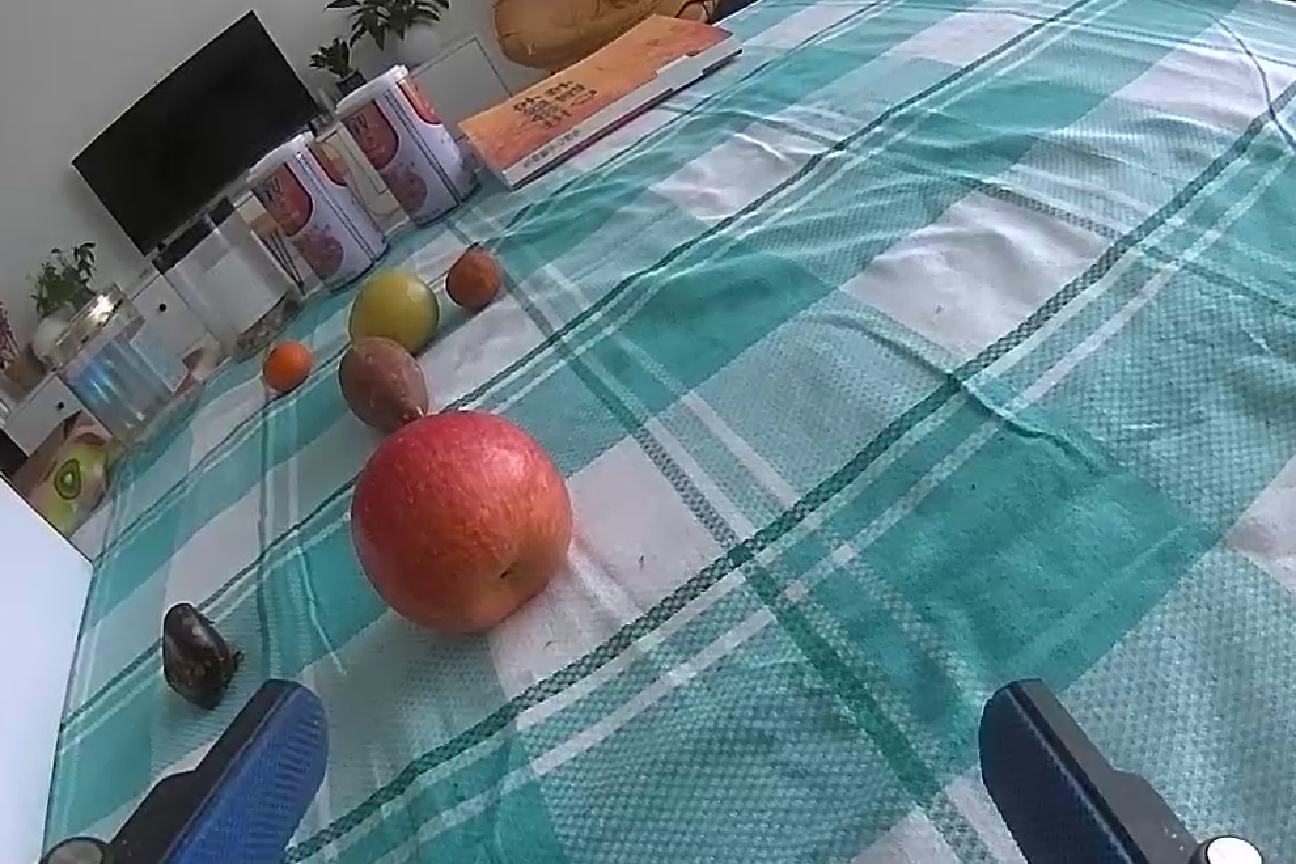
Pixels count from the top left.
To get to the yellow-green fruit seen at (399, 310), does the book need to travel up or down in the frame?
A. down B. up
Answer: A
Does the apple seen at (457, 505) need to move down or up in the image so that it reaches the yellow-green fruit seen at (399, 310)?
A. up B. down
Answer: A
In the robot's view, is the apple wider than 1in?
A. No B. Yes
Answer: B
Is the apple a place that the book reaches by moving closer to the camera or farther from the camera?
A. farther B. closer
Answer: B
